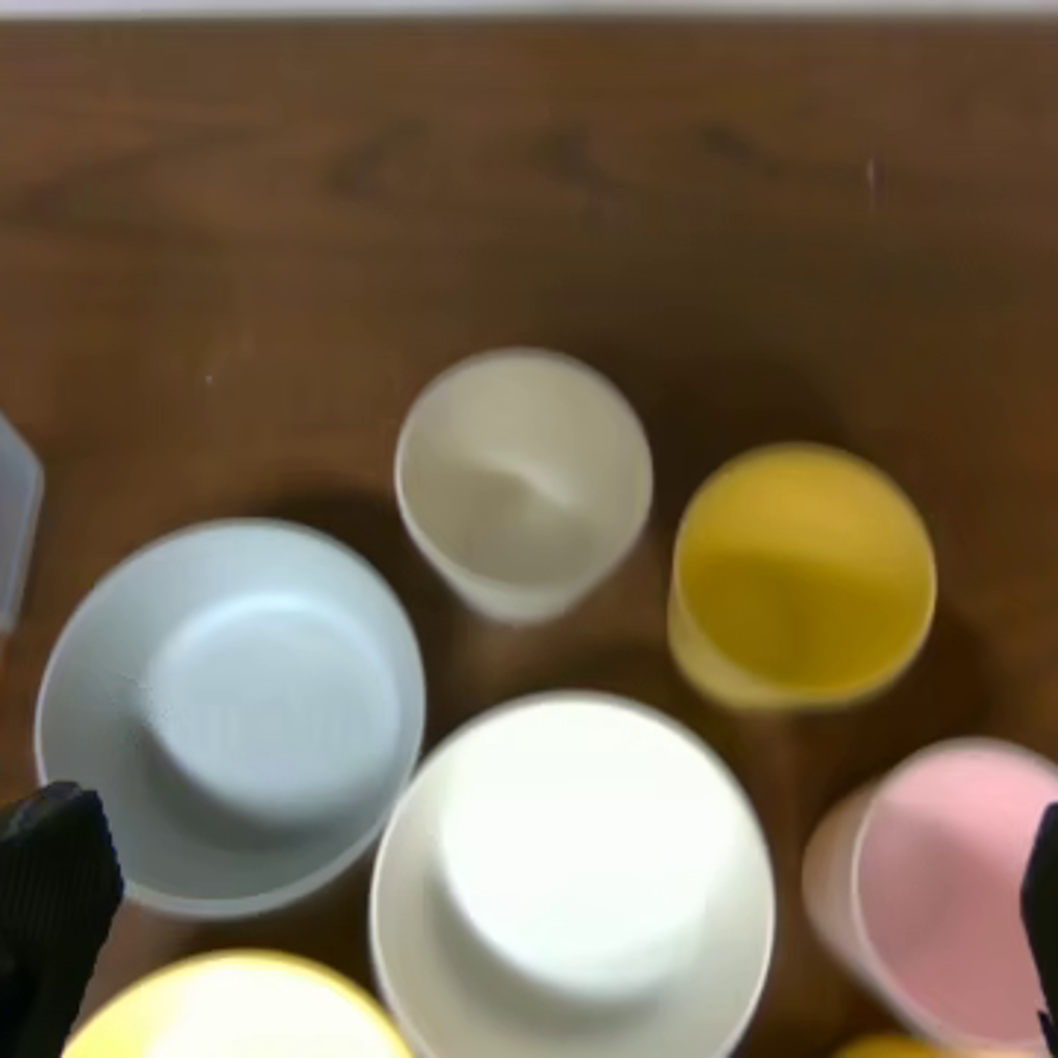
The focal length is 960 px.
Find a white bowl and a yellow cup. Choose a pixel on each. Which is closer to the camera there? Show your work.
White bowl: pixel (233, 692), depth: about 34.4 cm
Yellow cup: pixel (233, 1003), depth: about 30.5 cm
Comparison: 30.5 < 34.4
Closer to the camera: yellow cup
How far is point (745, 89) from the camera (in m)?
0.445
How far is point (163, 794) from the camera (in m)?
0.327
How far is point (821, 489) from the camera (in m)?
0.299
